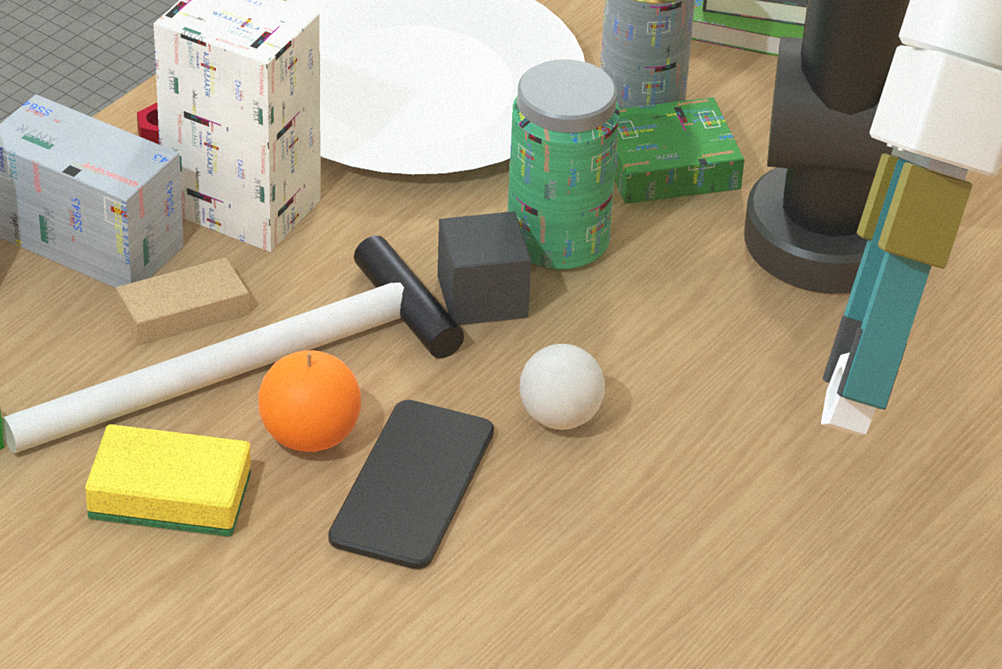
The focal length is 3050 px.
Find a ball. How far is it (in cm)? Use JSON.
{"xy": [562, 386], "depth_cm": 199.6}
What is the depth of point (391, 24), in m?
2.365
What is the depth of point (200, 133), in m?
2.124
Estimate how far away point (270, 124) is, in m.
2.088
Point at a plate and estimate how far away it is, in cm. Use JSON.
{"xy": [427, 78], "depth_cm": 231.5}
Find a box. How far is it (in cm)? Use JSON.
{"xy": [675, 151], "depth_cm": 221.8}
